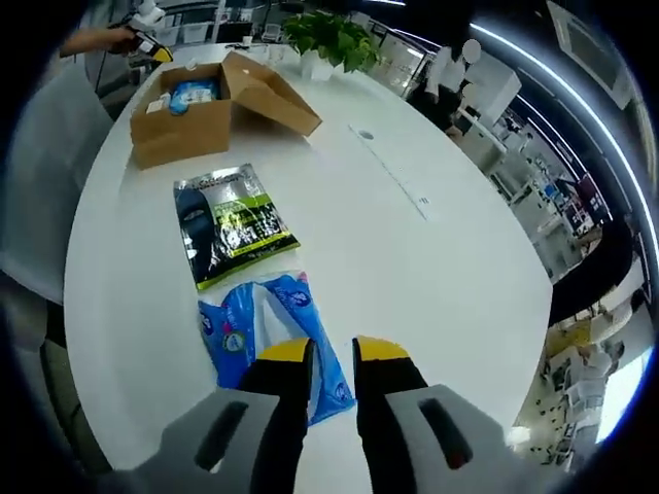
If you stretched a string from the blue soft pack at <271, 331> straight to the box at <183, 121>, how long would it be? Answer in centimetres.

29 cm

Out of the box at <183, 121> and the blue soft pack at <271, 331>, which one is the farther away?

The box

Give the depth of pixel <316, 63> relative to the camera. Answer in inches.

23 in

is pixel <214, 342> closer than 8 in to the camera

Yes

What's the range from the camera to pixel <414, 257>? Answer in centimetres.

30 cm

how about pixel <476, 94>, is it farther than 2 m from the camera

Yes

